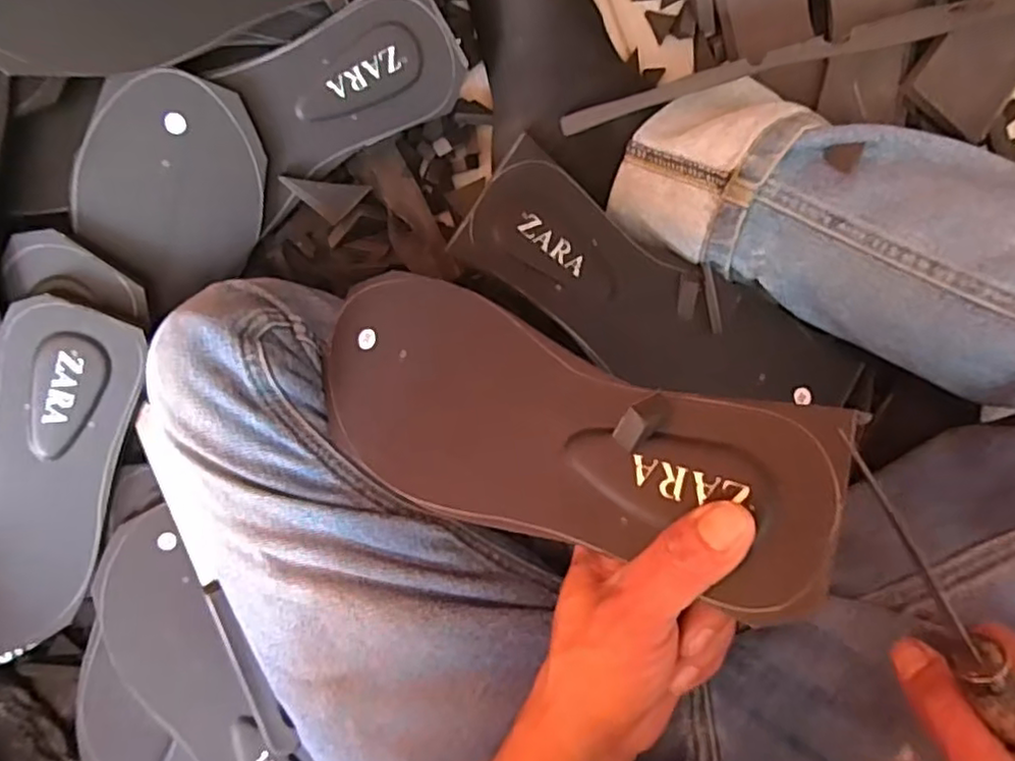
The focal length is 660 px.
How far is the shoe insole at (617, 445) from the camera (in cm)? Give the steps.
Edge pixels: (327, 366), (840, 530)
True size ≈ 23.8 cm
Size in the image = sqrt((840 - 327)^2 + (530 - 366)^2) = 539 px
Distance = focal length * true size / size in the image = 660 * 23.8 / 539 = 29.1 cm
